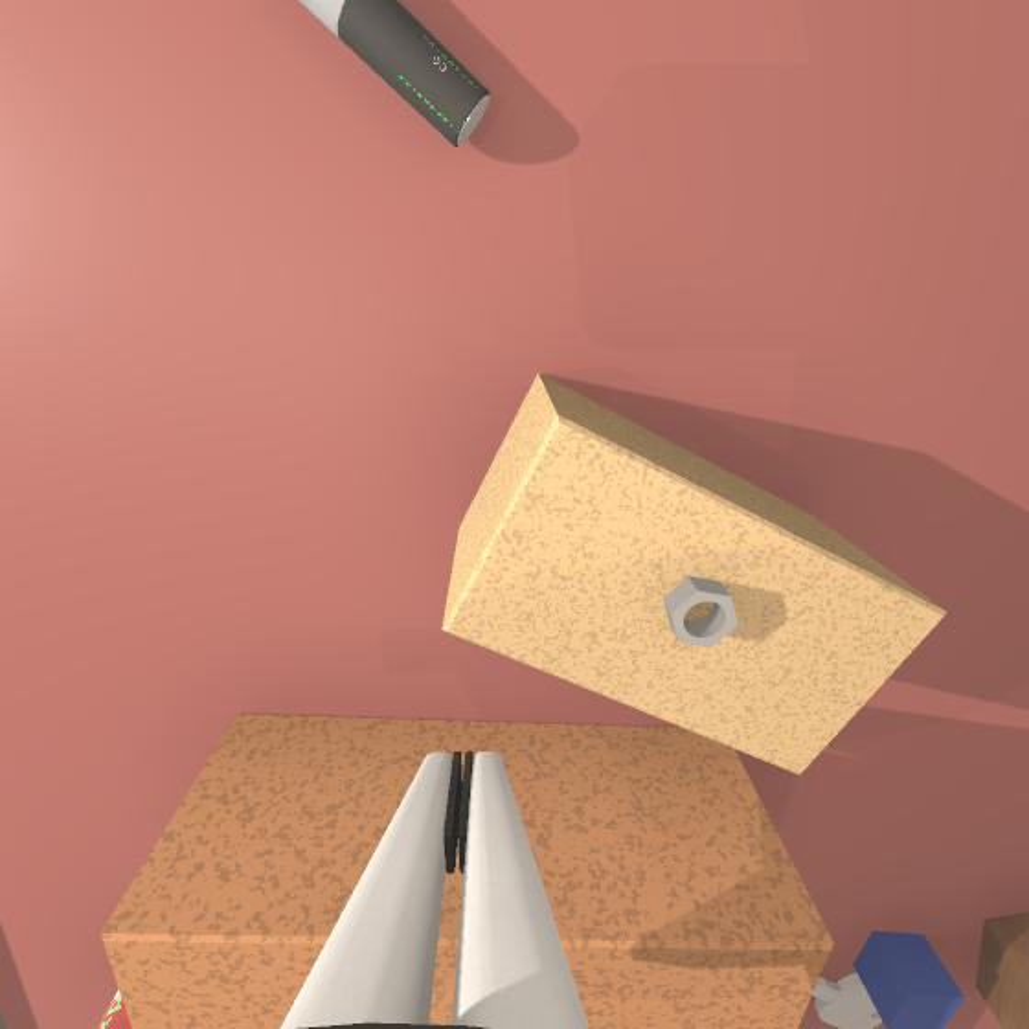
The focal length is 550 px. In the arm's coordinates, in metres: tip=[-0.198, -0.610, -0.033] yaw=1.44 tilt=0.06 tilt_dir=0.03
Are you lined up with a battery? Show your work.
Battery: at (408, 61)
Going straight down, the gripper lands at: (473, 643)
Error right in the image ~ -0.005 m
Error up in the image ~ 0.123 m
Image right, in the arm's axes = (cos(yaw), sin(yaw)) = (cos(1.44), sin(1.44)) = (0.130, 0.991)
Image up, in the arm's axes = (-sin(yaw), cos(yaw)) = (-0.991, 0.130)
Move = error right * image right + error up * image up = -0.005 * (0.130, 0.991) + 0.123 * (-0.991, 0.130) = (-0.123, 0.011) m
New position = tip + move = (-0.198, -0.610) + (-0.123, 0.011) = (-0.321, -0.599) m
Length of the move = sqrt((-0.123)**2 + 0.011**2) = 0.123 m
Lined up (within 0.02 m)? 0.123 >= 0.02, so no
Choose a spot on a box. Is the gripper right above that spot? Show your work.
Box: at (603, 831)
Going straight down, the gripper lands at: (473, 643)
Error right in the image ~ 0.030 m
Error up in the image ~ -0.028 m
Image right, in the arm's axes = (cos(yaw), sin(yaw)) = (cos(1.44), sin(1.44)) = (0.130, 0.991)
Image up, in the arm's axes = (-sin(yaw), cos(yaw)) = (-0.991, 0.130)
Move = error right * image right + error up * image up = 0.030 * (0.130, 0.991) + (-0.028) * (-0.991, 0.130) = (0.032, 0.026) m
New position = tip + move = (-0.198, -0.610) + (0.032, 0.026) = (-0.166, -0.584) m
Length of the move = sqrt(0.032**2 + 0.026**2) = 0.041 m
Lined up (within 0.02 m)? 0.041 >= 0.02, so no
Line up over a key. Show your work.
Key: at (846, 1004)
Going straight down, the gripper lands at: (473, 643)
Error right in the image ~ 0.132 m
Error up in the image ~ -0.163 m
Image right, in the arm's axes = (cos(yaw), sin(yaw)) = (cos(1.44), sin(1.44)) = (0.130, 0.991)
Image up, in the arm's axes = (-sin(yaw), cos(yaw)) = (-0.991, 0.130)
Move = error right * image right + error up * image up = 0.132 * (0.130, 0.991) + (-0.163) * (-0.991, 0.130) = (0.179, 0.110) m
New position = tip + move = (-0.198, -0.610) + (0.179, 0.110) = (-0.019, -0.500) m
Length of the move = sqrt(0.179**2 + 0.110**2) = 0.210 m
Already lined up (within 0.02 m)? 0.210 >= 0.02, so no
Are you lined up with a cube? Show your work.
Cube: at (906, 982)
Going straight down, the gripper lands at: (473, 643)
Error right in the image ~ 0.138 m
Error up in the image ~ -0.127 m
Image right, in the arm's axes = (cos(yaw), sin(yaw)) = (cos(1.44), sin(1.44)) = (0.130, 0.991)
Image up, in the arm's axes = (-sin(yaw), cos(yaw)) = (-0.991, 0.130)
Move = error right * image right + error up * image up = 0.138 * (0.130, 0.991) + (-0.127) * (-0.991, 0.130) = (0.144, 0.120) m
New position = tip + move = (-0.198, -0.610) + (0.144, 0.120) = (-0.054, -0.490) m
Length of the move = sqrt(0.144**2 + 0.120**2) = 0.187 m
Lined up (within 0.02 m)? 0.187 >= 0.02, so no
